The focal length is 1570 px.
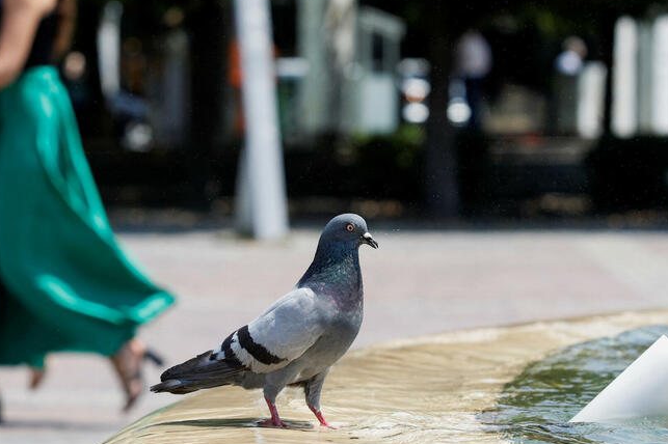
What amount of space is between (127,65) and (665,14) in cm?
2066

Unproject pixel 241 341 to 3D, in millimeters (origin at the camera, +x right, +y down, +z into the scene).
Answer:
(-105, 136, 1777)

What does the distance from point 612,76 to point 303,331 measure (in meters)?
21.5

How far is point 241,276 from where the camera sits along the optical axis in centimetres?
1184

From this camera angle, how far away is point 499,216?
19220 millimetres

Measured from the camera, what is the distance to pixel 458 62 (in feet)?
67.6

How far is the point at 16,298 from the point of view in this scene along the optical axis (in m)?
5.47

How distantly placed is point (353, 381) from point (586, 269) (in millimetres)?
10665

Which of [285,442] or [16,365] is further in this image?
[16,365]

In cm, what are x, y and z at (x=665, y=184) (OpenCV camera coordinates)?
(408, -47, 1959)

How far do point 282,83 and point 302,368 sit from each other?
2495 cm

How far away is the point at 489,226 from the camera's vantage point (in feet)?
57.5

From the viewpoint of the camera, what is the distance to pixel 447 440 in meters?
1.52

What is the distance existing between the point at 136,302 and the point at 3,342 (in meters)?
0.50

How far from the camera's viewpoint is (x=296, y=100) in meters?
26.8

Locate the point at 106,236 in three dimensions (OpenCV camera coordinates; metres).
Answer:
(-0.79, 0.05, 5.44)

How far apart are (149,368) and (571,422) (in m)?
5.69

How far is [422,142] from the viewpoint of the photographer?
20.0m

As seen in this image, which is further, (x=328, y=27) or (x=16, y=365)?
(x=328, y=27)

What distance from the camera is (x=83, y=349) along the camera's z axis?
5.34m

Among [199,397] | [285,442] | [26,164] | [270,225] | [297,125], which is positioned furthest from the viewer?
[297,125]

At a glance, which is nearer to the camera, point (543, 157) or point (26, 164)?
point (26, 164)

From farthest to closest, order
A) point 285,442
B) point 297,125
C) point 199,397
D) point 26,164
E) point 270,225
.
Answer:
1. point 297,125
2. point 270,225
3. point 26,164
4. point 199,397
5. point 285,442
